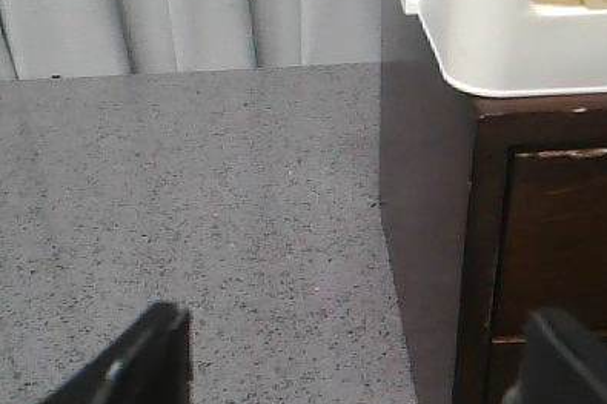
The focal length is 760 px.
The sideways correction needed to align the end effector with the drawer at (x=590, y=212) is 3.2 inches to the right.
Along where the gripper points, the separation between its tips and the drawer at (x=590, y=212) is 5.2 inches.
